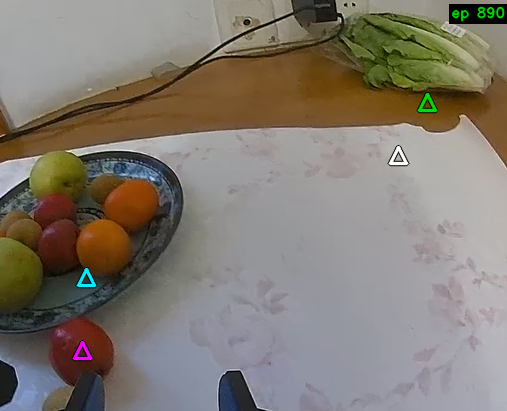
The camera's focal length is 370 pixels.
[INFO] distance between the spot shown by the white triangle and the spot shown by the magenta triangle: 0.266 m.
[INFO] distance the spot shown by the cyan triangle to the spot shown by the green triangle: 0.393 m.
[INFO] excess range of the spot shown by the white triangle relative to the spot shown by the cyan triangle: 0.084 m.
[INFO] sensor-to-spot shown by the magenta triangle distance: 0.144 m.
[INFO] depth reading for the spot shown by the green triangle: 0.389 m.
